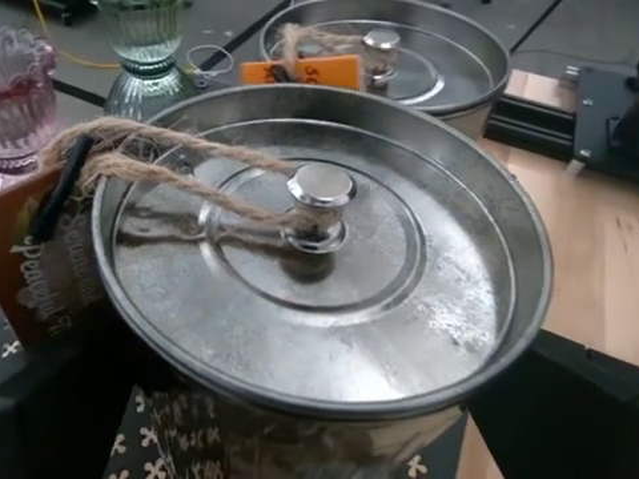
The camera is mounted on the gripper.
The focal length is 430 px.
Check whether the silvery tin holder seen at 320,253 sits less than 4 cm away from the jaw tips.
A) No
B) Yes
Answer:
B)
